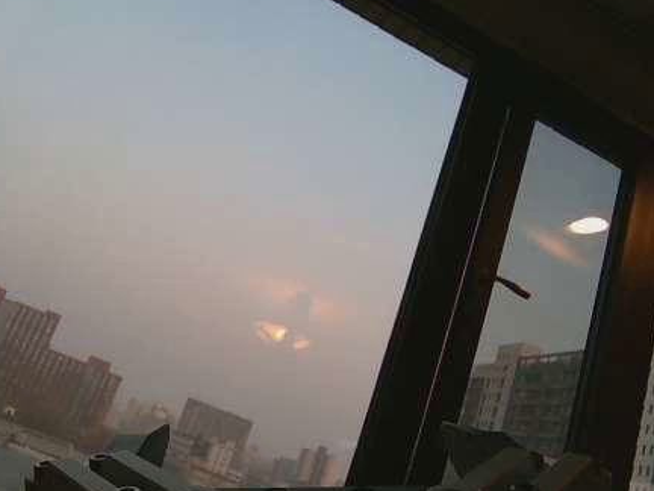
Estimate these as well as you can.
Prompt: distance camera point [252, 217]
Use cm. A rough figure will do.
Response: 91 cm

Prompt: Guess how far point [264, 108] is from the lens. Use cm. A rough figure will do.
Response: 96 cm

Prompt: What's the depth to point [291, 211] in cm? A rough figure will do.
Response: 93 cm

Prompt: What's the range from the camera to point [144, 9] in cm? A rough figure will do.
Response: 93 cm

